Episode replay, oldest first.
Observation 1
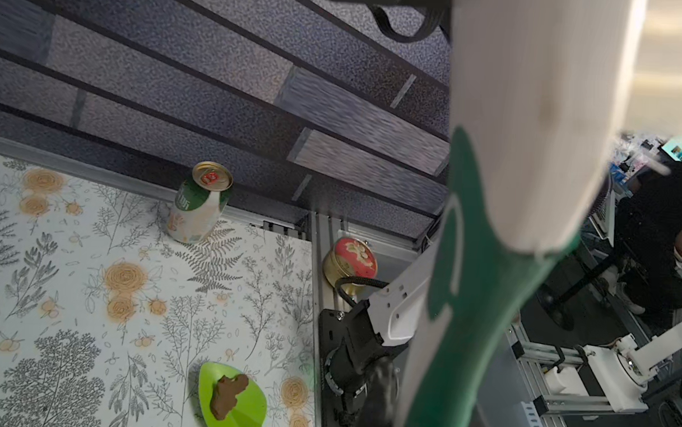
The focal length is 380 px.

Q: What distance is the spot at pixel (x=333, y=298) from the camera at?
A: The camera is 0.720 m from the spot at pixel (x=333, y=298).
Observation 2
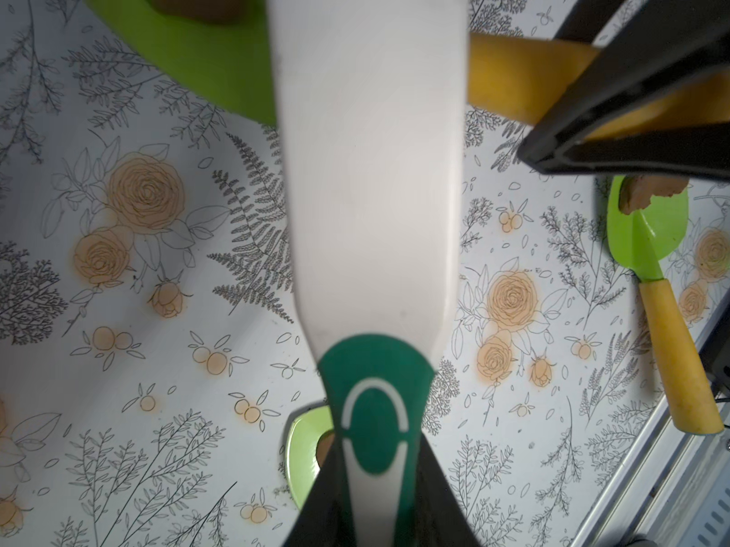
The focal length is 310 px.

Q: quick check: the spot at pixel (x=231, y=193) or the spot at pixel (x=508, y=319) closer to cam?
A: I'd say the spot at pixel (x=231, y=193).
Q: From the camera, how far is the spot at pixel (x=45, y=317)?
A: About 0.173 m.
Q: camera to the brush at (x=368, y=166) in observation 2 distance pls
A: Close to 0.049 m.
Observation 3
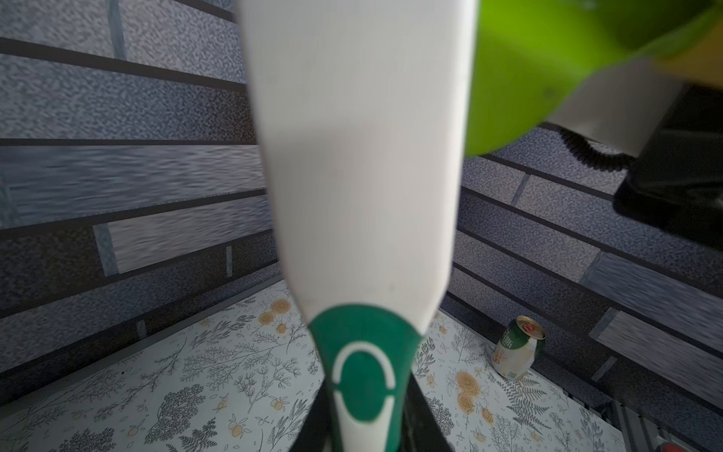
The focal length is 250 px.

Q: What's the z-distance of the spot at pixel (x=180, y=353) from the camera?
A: Depth: 0.408 m.
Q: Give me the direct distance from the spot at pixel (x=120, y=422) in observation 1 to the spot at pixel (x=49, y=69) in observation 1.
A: Looks like 0.445 m.
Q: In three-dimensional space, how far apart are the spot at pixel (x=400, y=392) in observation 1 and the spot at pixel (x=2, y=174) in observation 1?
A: 0.685 m or so.
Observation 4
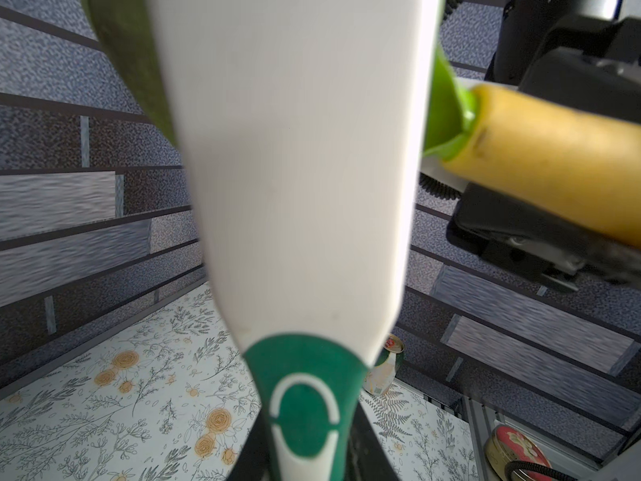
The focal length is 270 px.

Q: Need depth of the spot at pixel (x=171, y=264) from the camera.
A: About 0.650 m from the camera.
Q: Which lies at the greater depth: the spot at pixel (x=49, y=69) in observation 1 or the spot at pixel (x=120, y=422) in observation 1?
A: The spot at pixel (x=49, y=69) in observation 1 is further.
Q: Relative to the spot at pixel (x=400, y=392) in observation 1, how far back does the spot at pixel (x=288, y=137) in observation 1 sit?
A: 0.633 m, approximately.
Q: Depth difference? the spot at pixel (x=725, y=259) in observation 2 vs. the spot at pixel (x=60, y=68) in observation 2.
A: About 0.074 m further away.
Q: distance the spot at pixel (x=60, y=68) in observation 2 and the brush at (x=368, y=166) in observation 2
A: That's roughly 0.216 m.
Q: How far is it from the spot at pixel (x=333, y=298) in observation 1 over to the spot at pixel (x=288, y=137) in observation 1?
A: They're about 0.283 m apart.
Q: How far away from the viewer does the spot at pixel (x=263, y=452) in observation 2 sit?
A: Estimated at 0.195 m.
